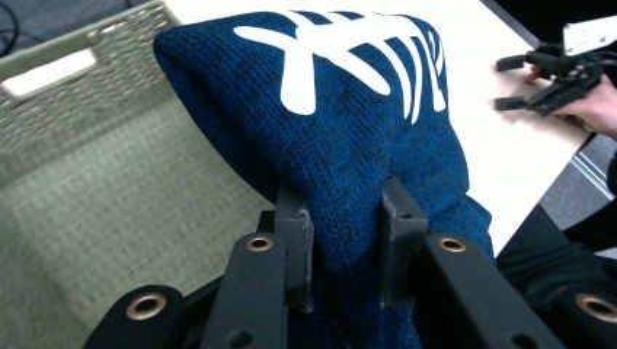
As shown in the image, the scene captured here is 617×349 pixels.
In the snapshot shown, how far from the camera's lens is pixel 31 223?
1.099 ft

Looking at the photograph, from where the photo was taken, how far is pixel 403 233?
0.08m

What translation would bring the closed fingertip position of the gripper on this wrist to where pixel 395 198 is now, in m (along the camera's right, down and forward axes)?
(0.014, -0.001, -0.028)

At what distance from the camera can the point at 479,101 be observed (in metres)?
0.52

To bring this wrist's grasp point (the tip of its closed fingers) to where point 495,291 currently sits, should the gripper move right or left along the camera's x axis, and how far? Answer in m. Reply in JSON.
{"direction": "right", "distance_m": 0.024}

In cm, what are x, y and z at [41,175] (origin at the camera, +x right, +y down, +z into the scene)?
(-30.1, 0.0, 35.3)

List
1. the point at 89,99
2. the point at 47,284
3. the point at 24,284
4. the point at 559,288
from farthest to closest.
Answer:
1. the point at 559,288
2. the point at 89,99
3. the point at 47,284
4. the point at 24,284

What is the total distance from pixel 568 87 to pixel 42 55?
657 mm

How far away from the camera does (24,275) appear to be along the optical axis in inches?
11.39

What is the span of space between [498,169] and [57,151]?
0.59m

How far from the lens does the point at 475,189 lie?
455 millimetres

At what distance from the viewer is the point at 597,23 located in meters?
0.42

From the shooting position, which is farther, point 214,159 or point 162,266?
point 214,159

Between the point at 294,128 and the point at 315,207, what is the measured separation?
2.2 cm

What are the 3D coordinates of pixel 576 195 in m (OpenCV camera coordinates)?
(1.116, 0.087, 1.303)

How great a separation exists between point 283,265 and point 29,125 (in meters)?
0.41

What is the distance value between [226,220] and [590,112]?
543mm

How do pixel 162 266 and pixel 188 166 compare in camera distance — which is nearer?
pixel 162 266

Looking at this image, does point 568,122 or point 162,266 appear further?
point 568,122

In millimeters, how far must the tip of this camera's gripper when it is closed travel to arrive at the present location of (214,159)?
311

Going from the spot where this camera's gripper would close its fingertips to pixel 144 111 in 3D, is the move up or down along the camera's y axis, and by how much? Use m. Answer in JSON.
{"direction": "up", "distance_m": 0.089}

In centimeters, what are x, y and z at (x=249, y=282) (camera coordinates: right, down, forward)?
(-1.1, 2.0, 5.9)

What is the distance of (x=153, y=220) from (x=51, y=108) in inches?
6.44

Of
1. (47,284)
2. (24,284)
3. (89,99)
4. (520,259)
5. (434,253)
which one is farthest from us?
(520,259)

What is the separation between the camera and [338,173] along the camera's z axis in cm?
8.5

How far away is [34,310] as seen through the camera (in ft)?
0.87

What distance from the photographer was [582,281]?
1.624ft
